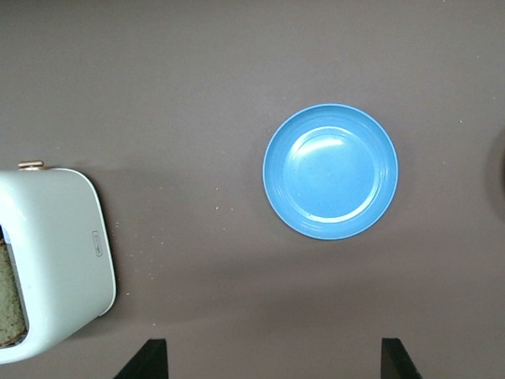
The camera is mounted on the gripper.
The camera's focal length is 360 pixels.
To pick up the blue plate, how wide is it across? [m]
=> 0.198
How far back from the lens is the white toaster? [m]
=> 0.432
How distant is the white toaster located at <49, 213> from the blue plate located at <329, 167>? [m]
=> 0.371
